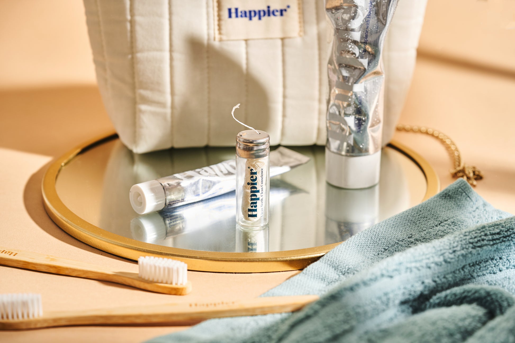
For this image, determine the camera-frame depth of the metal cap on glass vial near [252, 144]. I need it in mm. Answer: 485
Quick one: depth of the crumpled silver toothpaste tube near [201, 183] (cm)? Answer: 54
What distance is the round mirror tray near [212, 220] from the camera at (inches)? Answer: 21
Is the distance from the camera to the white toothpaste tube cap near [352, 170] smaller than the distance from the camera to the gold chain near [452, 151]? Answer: Yes
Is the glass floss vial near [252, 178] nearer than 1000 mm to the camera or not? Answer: Yes
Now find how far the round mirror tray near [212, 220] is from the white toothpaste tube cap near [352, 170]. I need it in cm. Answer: 11
